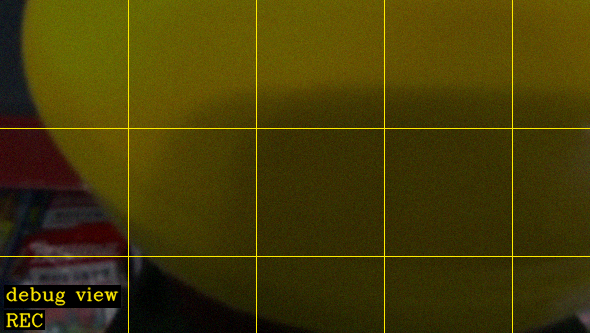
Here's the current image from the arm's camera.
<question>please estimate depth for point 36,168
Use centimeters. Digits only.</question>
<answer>27.3</answer>
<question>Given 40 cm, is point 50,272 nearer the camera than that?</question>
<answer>No.</answer>
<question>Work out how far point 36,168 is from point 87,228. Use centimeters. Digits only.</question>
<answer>40.0</answer>
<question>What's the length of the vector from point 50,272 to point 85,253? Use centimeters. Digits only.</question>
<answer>4.6</answer>
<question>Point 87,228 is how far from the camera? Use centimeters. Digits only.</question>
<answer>64.3</answer>
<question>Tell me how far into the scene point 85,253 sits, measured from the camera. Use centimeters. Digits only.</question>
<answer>61.5</answer>
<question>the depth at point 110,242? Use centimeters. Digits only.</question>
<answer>62.4</answer>
